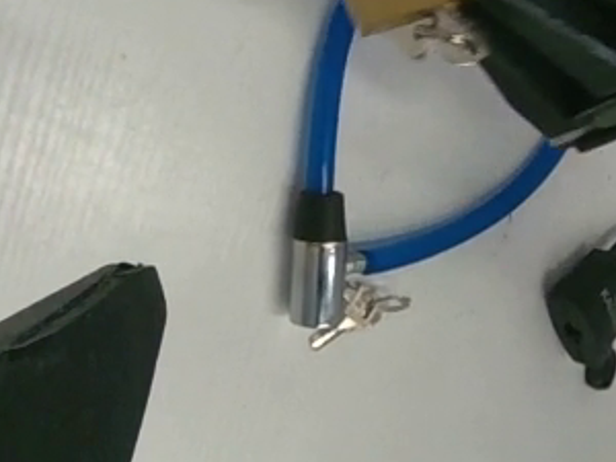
the surface at (516, 399) / the surface at (471, 13) distance: 29.0 cm
spatial distance the surface at (610, 313) to the surface at (444, 228): 12.6 cm
the surface at (512, 337) distance to camera: 51.8 cm
the surface at (610, 313) camera depth: 51.5 cm
distance camera to the surface at (471, 13): 31.0 cm
the surface at (512, 337)–the surface at (210, 261) distance: 20.1 cm
the surface at (516, 399) compared to the surface at (255, 181), nearer: the surface at (255, 181)
